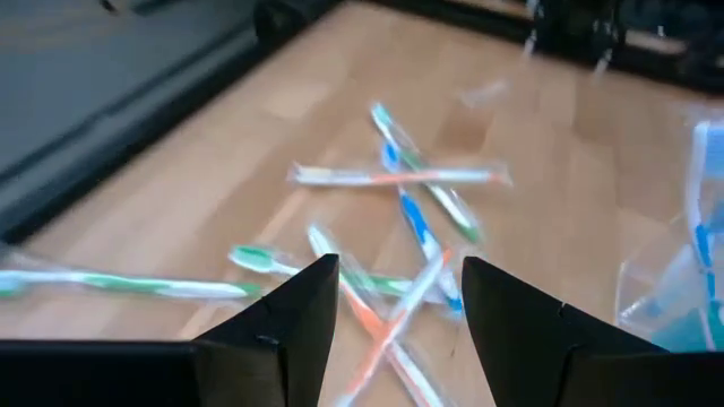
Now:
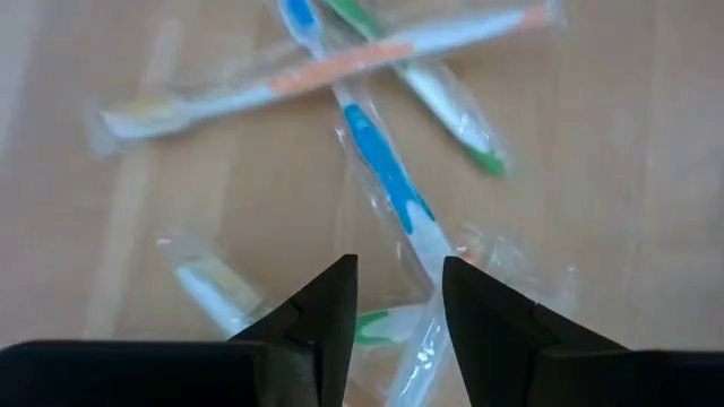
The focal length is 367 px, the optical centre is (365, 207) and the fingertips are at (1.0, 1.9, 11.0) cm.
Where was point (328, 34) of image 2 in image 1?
[400, 167]
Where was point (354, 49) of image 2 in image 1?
[410, 173]
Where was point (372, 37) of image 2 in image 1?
[420, 171]
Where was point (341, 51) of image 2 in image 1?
[404, 172]
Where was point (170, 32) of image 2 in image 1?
[333, 150]
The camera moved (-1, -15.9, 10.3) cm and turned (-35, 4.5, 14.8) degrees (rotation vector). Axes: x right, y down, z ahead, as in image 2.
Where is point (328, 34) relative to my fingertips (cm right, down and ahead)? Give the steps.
In image 1: (400, 167)
Lens distortion: small
Without the rotation = (400, 167) rotated by (35, -4.5, -14.8) degrees = (326, -118)
Shift in y = -118 - 34 = -152 px
Pixels from centre = -118 - 207 = -325 px
Depth = (focal length * move down - pixels from centre * move ahead) / shift = (367 * (-15.9) - (-325) * 10.3) / (-152) = (-5835.3 - (-3347.5)) / (-152) = -2487.8 / (-152) = 16.4 cm
Right of the camera = (x - centre x) * depth / focal length = (328 - 365) * 16.4 / 367 = -1.7 cm
Down from the camera = (y - centre y) * depth / focal length = (34 - 207) * 16.4 / 367 = -7.7 cm
From the fingertips = (right, down, depth) - fingertips = (-1.7, -7.7, 16.4) - (1.0, 1.9, 11.0) = (-2.7, -9.6, 5.4) cm
If I closed now, would that point be between the fingertips? no
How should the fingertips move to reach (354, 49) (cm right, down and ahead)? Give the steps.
In image 1: (410, 173)
Lens distortion: small
Without the rotation = (410, 173) rotated by (35, -4.5, -14.8) degrees = (341, -111)
Shift in y = -111 - 49 = -160 px
Pixels from centre = -111 - 207 = -318 px
Depth = (focal length * move down - pixels from centre * move ahead) / shift = (367 * (-15.9) - (-318) * 10.3) / (-160) = (-5835.3 - (-3275.4)) / (-160) = -2559.9 / (-160) = 16.0 cm
Right of the camera = (x - centre x) * depth / focal length = (354 - 365) * 16.0 / 367 = -0.5 cm
Down from the camera = (y - centre y) * depth / focal length = (49 - 207) * 16.0 / 367 = -6.9 cm
From the fingertips = (right, down, depth) - fingertips = (-0.5, -6.9, 16.0) - (1.0, 1.9, 11.0) = (-1.5, -8.8, 5.0) cm
If I closed now, would that point be between the fingertips? no
